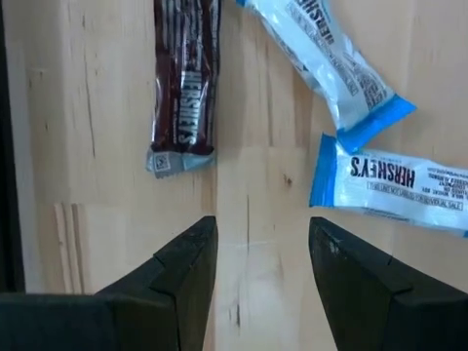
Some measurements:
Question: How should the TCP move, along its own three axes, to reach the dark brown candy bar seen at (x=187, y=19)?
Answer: 1.2 in to the left, then 2.9 in up, then 1.8 in forward

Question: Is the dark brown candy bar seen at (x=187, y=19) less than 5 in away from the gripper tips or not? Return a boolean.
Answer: True

